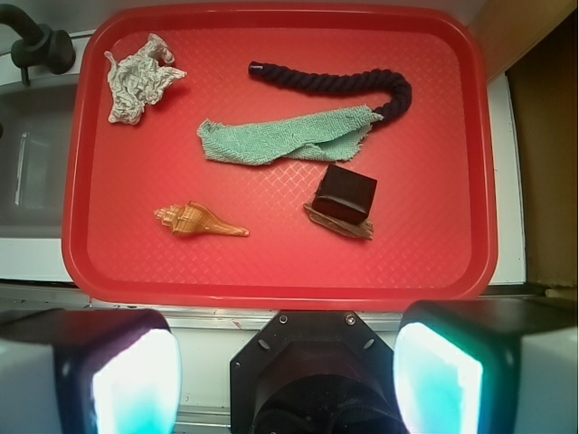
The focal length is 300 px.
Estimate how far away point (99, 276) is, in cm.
28.5
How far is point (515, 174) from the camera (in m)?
0.29
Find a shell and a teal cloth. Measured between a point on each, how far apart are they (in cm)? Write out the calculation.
Shell: at (195, 220), depth ≈ 27.2 cm
Teal cloth: at (285, 140), depth ≈ 28.3 cm
Gap across the image ≈ 11.1 cm
Depth gap = 28.3 - 27.2 = 1.1 cm
Distance = √(gap across the image² + depth gap²) = √(11.1² + 1.1²) = 11.2 cm
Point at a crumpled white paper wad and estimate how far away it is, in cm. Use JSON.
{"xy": [137, 76], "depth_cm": 28.0}
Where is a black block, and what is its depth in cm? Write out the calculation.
Pixel: (345, 194)
Opposite edges: (318, 186), (371, 205)
Size in the image = √((371 - 318)² + (205 - 186)²) = 56 px
Physical size ≈ 4.8 cm
Distance from the camera = focal length · physical size / size in the image = 300 · 4.8 / 56 = 25.7 cm
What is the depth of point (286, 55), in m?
0.30
